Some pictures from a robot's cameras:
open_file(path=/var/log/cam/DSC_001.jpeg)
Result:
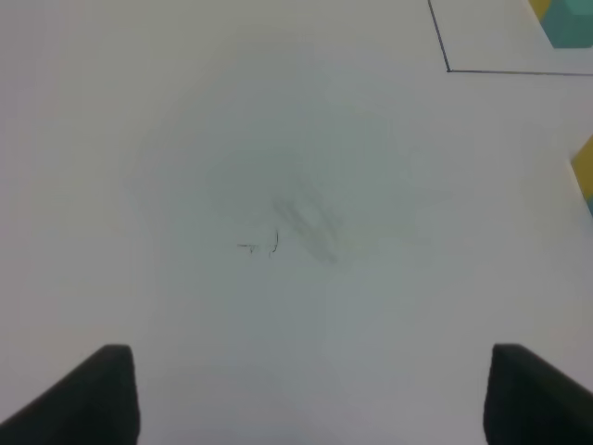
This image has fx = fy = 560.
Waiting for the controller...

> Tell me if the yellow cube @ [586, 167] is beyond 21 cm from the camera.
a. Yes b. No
a.
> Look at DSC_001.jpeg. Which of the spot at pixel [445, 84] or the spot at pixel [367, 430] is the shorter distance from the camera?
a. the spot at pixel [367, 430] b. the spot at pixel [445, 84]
a.
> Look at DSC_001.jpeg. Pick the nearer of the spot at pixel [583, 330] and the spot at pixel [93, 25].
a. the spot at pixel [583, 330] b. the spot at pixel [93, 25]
a.
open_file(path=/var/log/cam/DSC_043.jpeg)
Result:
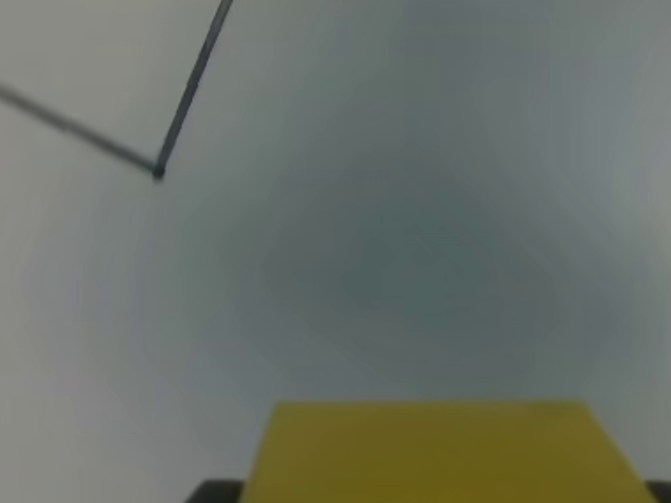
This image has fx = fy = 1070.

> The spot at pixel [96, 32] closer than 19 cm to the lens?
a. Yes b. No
b.
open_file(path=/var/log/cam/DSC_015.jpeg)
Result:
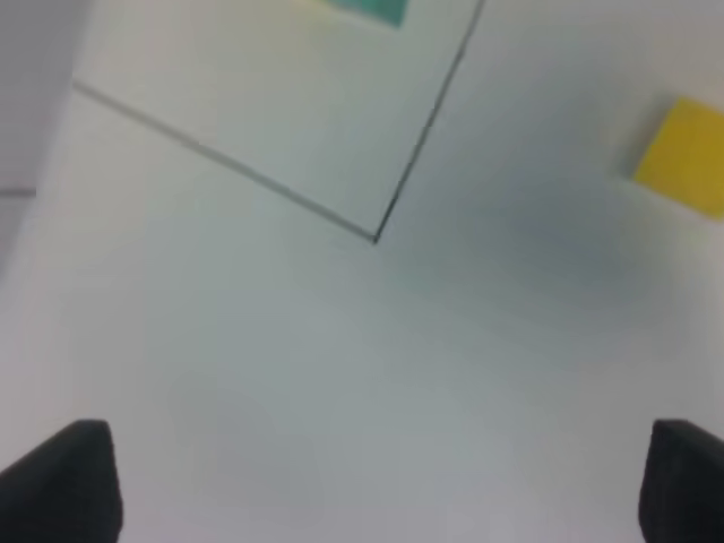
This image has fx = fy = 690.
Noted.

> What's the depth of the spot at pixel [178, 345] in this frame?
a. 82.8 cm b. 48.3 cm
b.
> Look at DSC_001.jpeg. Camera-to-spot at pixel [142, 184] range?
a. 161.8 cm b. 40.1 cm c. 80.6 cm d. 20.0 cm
b.
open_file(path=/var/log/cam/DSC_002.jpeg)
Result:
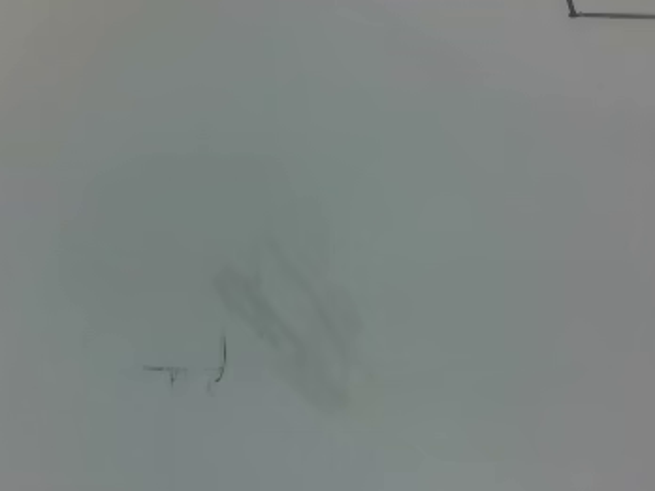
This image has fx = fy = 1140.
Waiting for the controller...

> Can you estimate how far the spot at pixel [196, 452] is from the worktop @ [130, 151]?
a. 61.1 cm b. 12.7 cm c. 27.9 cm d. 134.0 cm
b.
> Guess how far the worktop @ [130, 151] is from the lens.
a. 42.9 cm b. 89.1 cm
a.
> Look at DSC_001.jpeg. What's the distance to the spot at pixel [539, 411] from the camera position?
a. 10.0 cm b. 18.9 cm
a.
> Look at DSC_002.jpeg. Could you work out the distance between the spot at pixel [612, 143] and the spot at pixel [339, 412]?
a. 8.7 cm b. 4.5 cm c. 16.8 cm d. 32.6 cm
c.
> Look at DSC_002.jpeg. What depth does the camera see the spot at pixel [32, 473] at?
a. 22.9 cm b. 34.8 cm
b.
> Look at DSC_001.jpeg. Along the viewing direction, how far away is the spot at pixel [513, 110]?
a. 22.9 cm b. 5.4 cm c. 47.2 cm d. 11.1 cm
c.
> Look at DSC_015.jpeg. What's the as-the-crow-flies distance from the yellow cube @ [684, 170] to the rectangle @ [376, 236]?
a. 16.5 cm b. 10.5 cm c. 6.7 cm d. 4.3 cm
a.
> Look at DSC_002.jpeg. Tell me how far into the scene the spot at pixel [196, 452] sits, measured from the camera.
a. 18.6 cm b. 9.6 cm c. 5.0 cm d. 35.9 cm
d.
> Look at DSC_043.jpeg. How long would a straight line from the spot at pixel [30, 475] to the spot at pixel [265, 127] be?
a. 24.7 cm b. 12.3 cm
b.
